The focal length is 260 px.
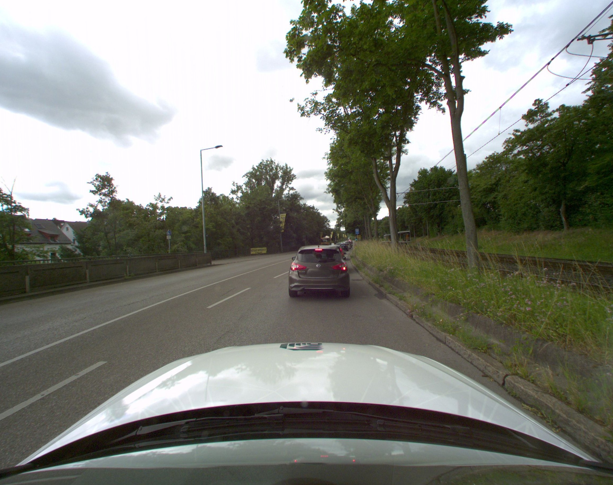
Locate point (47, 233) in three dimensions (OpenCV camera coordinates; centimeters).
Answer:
(-4524, -147, 4316)

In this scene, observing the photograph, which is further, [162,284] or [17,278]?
[162,284]

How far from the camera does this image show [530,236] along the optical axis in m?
23.1

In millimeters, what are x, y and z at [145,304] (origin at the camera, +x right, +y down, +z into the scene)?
(-4390, 1651, 6795)

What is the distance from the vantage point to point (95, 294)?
8249 mm

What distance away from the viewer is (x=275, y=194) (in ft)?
183

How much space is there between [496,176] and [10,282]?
38.1m

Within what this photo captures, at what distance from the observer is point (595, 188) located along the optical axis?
1740 cm

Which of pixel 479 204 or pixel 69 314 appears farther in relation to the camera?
pixel 479 204

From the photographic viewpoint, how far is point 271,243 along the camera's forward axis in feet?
153

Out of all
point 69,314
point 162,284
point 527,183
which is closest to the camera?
point 69,314

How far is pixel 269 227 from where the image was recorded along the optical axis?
46.7 meters

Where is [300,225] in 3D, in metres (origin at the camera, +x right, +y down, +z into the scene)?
(-1.78, -4.09, 62.30)

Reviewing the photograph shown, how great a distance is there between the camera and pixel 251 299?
7.30 m

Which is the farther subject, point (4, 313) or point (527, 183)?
point (527, 183)

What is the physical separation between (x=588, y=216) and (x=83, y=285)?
96.2 ft

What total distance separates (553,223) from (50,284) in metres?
30.9

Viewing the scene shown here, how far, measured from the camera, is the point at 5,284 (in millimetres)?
7382

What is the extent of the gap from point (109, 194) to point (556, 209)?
35434mm

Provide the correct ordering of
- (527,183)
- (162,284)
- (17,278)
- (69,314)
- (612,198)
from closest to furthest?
(69,314) → (17,278) → (162,284) → (612,198) → (527,183)

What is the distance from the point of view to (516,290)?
392 centimetres

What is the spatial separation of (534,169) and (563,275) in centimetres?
1415

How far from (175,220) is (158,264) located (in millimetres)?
18192
